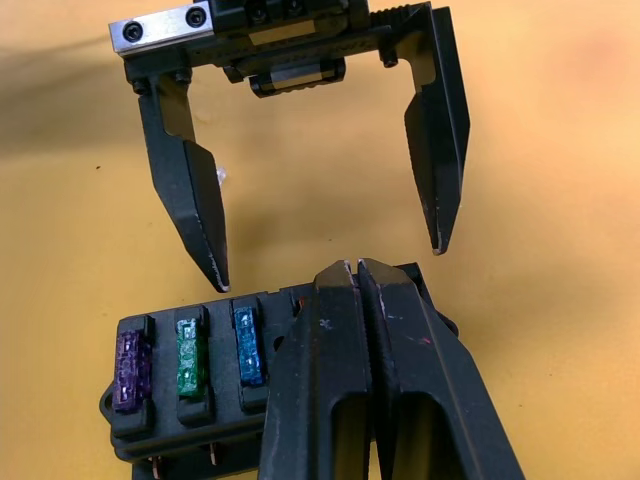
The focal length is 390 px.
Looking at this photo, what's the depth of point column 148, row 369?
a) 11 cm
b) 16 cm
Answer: a
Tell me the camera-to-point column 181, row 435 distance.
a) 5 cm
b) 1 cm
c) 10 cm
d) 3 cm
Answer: c
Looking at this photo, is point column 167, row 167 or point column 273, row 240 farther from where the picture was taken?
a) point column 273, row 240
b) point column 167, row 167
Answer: a
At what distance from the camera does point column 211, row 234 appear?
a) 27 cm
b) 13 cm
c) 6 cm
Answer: b
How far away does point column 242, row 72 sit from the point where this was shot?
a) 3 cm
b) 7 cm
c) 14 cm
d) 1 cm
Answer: c
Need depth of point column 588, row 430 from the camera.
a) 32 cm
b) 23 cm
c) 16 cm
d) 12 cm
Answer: d
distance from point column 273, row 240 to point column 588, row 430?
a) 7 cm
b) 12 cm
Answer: b
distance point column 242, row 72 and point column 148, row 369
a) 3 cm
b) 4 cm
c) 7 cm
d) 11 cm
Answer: d
